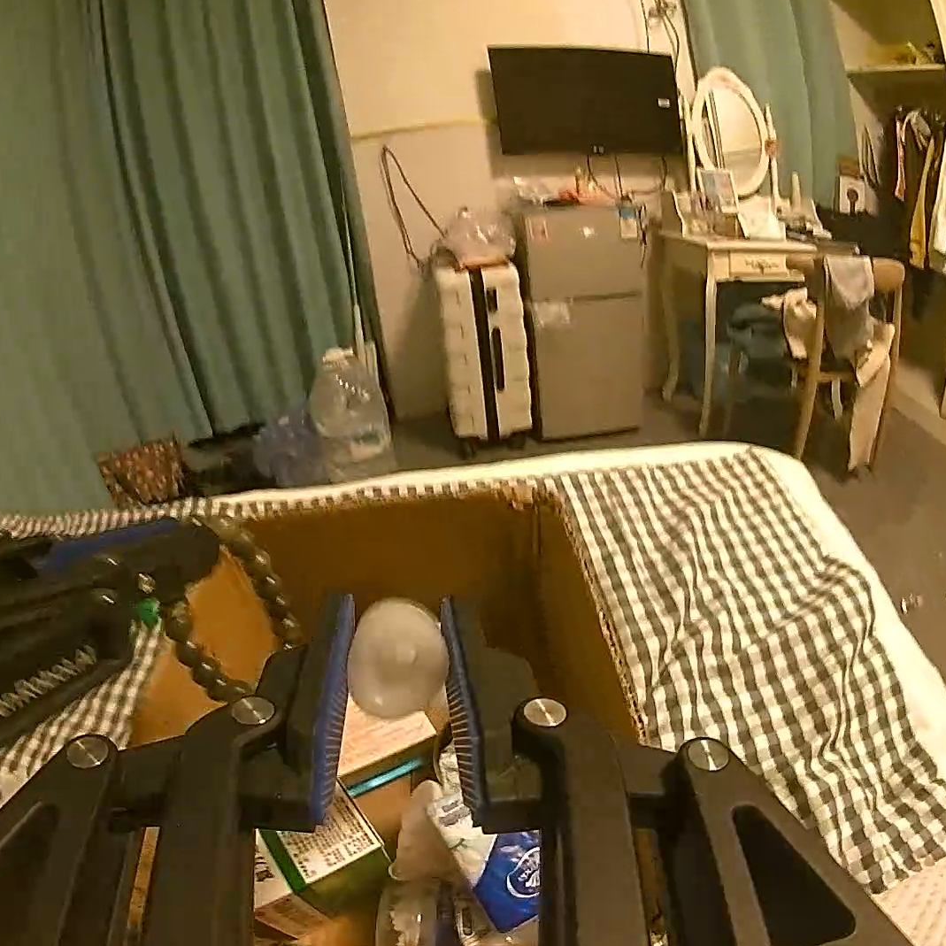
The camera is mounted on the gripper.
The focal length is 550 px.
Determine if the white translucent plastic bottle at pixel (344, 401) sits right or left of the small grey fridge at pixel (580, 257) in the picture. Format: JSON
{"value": "left"}

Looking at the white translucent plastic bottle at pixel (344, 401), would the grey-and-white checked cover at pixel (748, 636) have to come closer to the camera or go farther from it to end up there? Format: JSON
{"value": "farther"}

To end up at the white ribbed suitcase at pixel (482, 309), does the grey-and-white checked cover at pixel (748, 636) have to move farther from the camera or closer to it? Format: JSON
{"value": "farther"}

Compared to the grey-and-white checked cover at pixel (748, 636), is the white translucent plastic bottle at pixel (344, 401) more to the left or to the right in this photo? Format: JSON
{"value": "left"}

